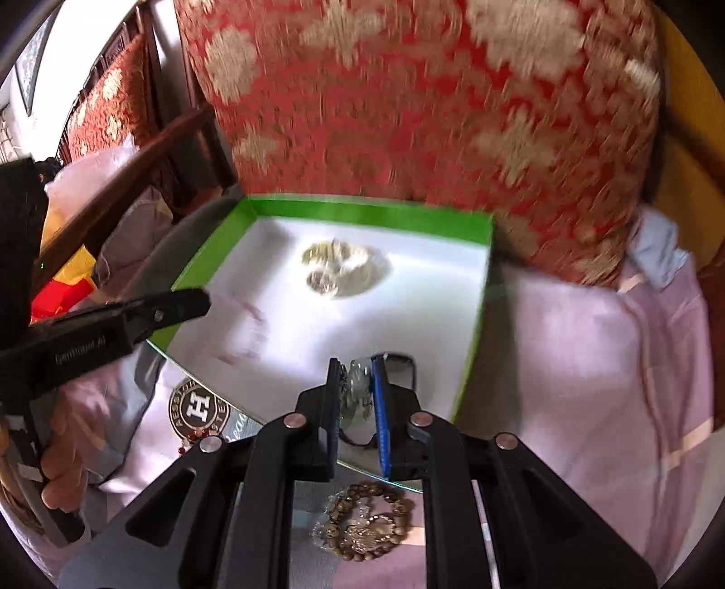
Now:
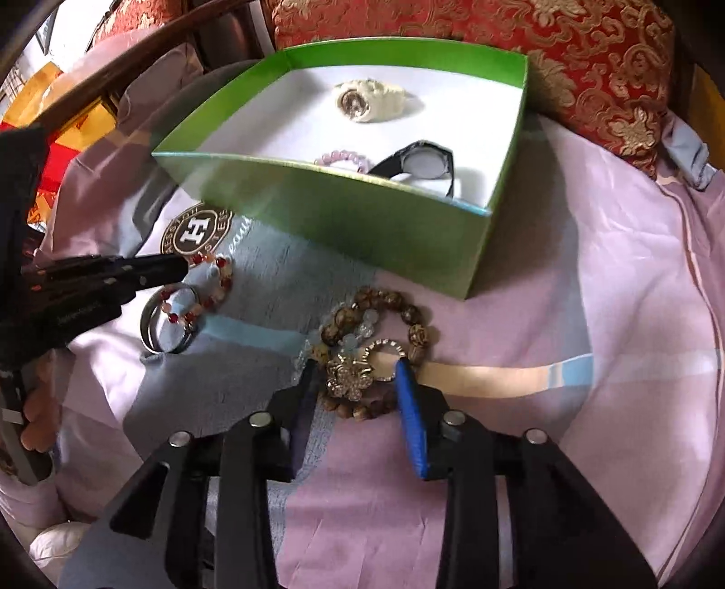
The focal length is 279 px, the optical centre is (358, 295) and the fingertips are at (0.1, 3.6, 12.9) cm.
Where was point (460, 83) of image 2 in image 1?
[423, 245]
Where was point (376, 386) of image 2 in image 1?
[374, 543]
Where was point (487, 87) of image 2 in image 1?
[451, 249]
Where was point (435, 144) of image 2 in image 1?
[398, 353]
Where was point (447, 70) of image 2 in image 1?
[410, 230]
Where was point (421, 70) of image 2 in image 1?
[384, 230]
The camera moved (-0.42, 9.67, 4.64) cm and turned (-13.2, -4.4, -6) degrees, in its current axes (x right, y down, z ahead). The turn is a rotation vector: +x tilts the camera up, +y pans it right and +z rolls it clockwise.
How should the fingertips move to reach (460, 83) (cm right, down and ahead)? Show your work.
Match in image 1: (423, 245)
Lens distortion: too large to triangulate
Depth ~ 18.9 cm
Right of the camera ~ 9.3 cm
Down from the camera ~ -19.5 cm
Offset = (right, down, depth) - fingertips = (9.3, -19.5, 18.9) - (0.1, 3.6, 12.9) = (9.2, -23.1, 6.0) cm
Between the fingers? no
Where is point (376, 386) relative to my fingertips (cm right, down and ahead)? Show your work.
Match in image 1: (374, 543)
Lens distortion: too large to triangulate
Depth ~ 13.1 cm
Right of the camera ~ 0.8 cm
Down from the camera ~ 4.5 cm
Offset = (right, down, depth) - fingertips = (0.8, 4.5, 13.1) - (0.1, 3.6, 12.9) = (0.7, 0.9, 0.2) cm
Between the fingers? yes
